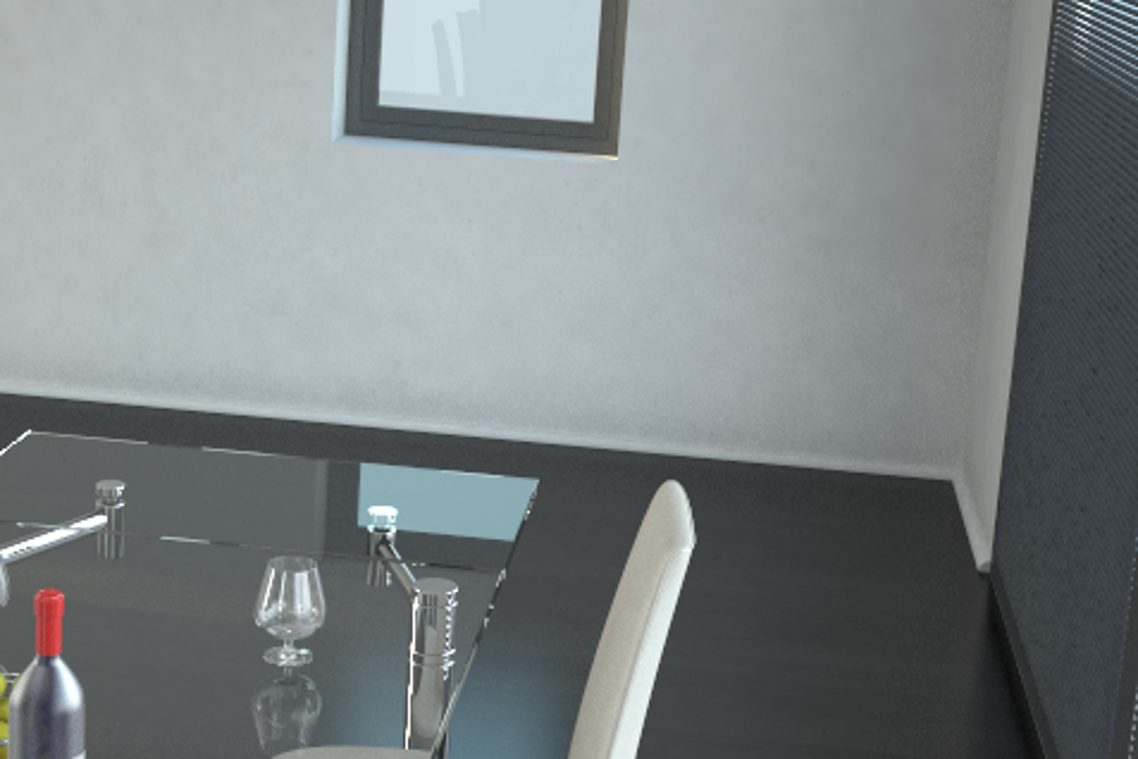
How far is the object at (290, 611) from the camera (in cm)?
285.6
